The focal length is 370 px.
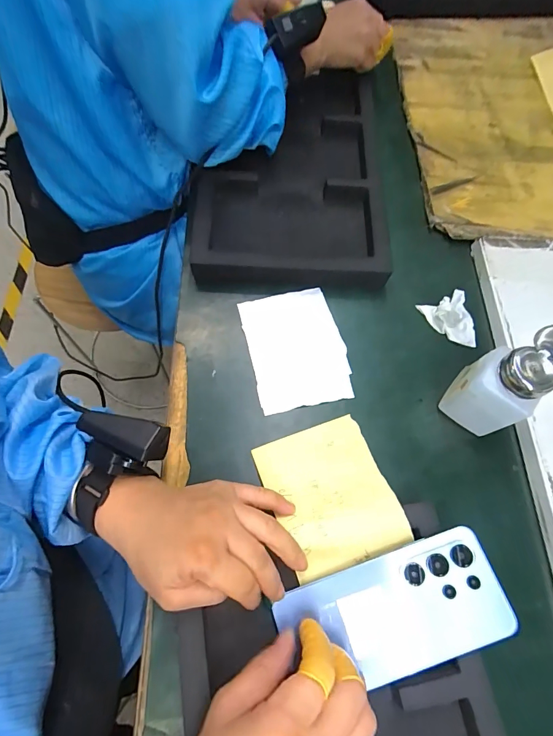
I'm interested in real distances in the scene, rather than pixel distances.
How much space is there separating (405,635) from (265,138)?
51.0cm

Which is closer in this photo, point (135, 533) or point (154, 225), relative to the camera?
point (135, 533)

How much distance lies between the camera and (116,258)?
1.772 feet

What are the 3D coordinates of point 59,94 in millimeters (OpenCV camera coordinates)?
(-218, -274, 376)

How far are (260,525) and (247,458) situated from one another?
0.279ft

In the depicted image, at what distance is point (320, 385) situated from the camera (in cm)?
52.6

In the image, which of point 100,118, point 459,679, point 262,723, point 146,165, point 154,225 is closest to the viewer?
point 262,723

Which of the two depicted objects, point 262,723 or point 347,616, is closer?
point 262,723

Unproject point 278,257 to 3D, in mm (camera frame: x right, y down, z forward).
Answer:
(3, -122, 413)

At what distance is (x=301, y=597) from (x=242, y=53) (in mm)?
495

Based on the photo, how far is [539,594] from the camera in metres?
0.323

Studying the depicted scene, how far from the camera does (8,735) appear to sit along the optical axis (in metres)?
0.204

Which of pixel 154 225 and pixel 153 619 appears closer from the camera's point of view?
pixel 153 619

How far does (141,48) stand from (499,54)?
0.640m

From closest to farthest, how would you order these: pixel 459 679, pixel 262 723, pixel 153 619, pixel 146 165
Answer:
pixel 262 723 < pixel 459 679 < pixel 153 619 < pixel 146 165

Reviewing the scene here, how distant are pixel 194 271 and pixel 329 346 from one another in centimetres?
20.7

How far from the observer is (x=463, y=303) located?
431 millimetres

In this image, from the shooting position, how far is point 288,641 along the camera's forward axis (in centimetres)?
26.0

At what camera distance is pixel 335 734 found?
216 millimetres

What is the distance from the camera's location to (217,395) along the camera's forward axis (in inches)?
14.94

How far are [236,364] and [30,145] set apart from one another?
1.197 feet

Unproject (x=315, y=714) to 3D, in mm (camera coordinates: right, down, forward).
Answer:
(23, 200, 213)

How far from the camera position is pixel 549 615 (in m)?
0.317
